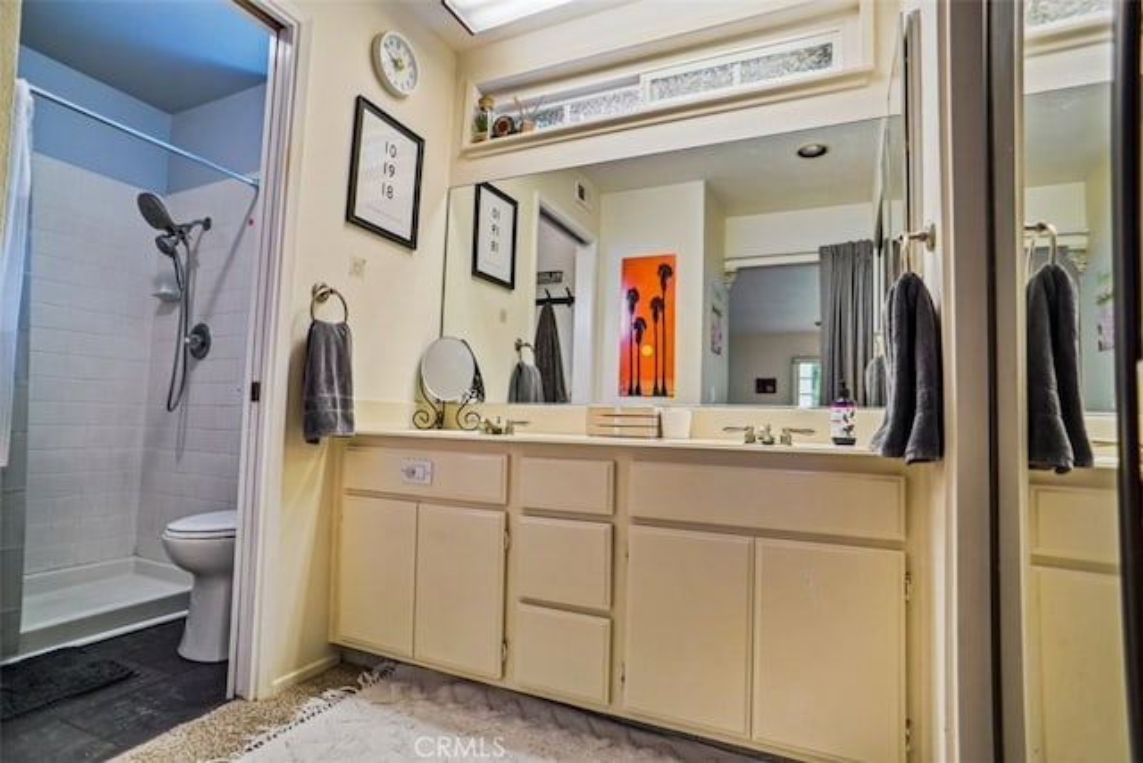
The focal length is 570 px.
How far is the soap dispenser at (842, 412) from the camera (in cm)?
171.6
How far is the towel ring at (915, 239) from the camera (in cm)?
126.1
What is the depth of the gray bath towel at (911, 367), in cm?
118.8
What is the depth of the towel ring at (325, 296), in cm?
198.7
